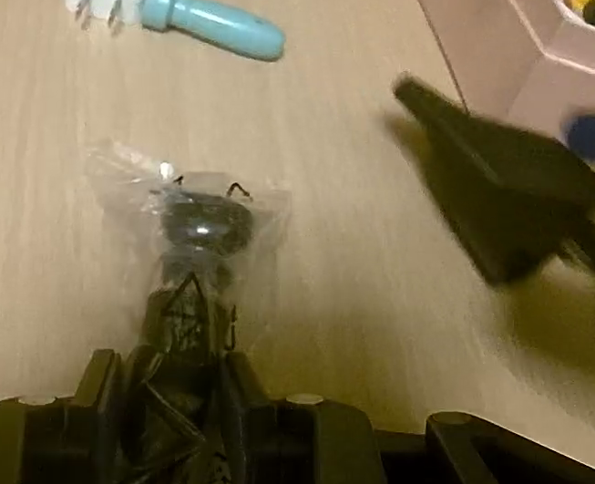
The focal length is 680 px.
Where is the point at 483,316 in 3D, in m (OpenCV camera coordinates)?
(0.062, 0.025, 0.221)

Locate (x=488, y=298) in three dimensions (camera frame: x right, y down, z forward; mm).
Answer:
(66, 19, 227)

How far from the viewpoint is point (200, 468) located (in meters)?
0.12

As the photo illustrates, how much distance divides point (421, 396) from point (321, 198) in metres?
0.07

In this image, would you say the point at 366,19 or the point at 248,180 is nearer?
the point at 248,180

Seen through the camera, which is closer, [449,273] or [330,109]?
[449,273]

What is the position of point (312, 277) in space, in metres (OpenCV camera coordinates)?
(0.005, 0.011, 0.209)

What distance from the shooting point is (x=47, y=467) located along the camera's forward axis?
8.3 cm

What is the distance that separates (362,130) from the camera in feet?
0.84

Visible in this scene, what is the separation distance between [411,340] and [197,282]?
0.282 feet

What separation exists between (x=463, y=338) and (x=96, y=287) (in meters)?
0.11

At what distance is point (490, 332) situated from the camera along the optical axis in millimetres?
219

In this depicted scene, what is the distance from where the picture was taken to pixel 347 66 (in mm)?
277

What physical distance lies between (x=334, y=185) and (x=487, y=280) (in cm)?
6.2

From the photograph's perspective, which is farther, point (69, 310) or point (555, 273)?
point (555, 273)

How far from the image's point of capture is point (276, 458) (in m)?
0.09

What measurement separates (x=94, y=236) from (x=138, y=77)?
73 millimetres

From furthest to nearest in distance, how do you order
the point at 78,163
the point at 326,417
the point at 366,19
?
the point at 366,19 → the point at 78,163 → the point at 326,417

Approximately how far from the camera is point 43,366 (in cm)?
16.4

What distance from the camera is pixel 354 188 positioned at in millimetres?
237

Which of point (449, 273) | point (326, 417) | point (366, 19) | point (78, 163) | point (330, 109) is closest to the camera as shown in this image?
point (326, 417)

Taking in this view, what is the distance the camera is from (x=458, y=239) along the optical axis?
9.38 inches

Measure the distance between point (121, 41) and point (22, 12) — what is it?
42 mm
